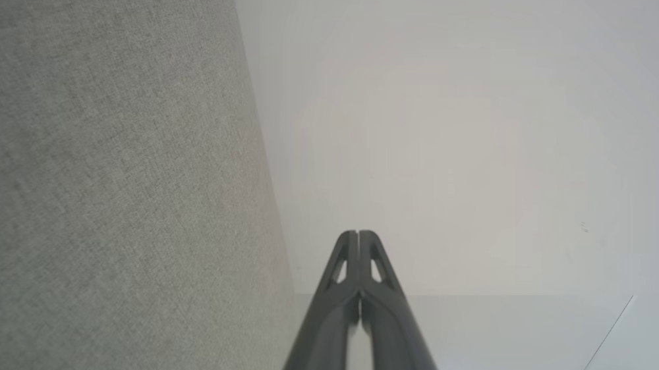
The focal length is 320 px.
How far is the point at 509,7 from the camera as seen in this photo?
41.9cm

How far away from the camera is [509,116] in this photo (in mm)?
491

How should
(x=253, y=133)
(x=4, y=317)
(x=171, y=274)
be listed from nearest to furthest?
(x=4, y=317) → (x=171, y=274) → (x=253, y=133)

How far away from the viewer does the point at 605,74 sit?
415mm

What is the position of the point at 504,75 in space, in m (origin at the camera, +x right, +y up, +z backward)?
(0.263, 0.166, -0.463)

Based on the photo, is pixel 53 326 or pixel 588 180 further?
pixel 588 180

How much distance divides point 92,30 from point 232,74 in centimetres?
16.0

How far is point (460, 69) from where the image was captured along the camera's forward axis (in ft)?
1.553

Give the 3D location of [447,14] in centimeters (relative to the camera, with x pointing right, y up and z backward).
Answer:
(16.7, 24.3, -44.2)

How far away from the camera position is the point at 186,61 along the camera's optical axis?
239mm

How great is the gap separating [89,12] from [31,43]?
38 millimetres

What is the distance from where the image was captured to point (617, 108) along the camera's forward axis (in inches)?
16.95

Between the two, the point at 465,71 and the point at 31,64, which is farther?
the point at 465,71

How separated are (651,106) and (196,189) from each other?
0.599 metres

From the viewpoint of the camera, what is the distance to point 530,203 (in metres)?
0.555

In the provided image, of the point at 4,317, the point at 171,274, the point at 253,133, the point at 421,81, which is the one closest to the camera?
the point at 4,317

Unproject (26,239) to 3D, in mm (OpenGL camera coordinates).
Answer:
(-120, -21, -135)

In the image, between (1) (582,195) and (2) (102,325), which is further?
(1) (582,195)

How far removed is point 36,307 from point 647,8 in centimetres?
63.8

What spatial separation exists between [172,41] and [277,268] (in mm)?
279

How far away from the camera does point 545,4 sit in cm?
40.4

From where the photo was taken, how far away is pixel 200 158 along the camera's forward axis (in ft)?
0.822

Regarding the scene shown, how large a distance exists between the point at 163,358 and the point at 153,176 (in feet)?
0.371
